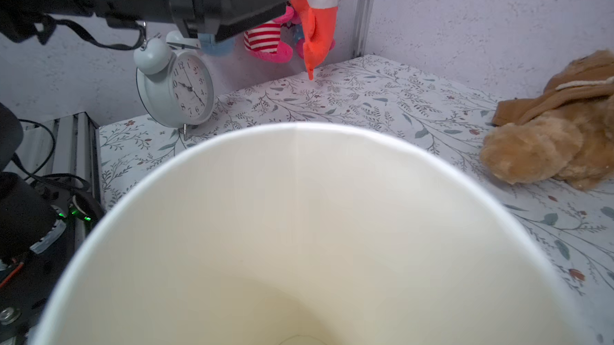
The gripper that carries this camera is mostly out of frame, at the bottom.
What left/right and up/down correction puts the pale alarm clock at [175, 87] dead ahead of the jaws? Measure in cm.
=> 18.3 cm to the left / 6.5 cm up
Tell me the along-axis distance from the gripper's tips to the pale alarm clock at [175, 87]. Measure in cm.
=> 31.1 cm
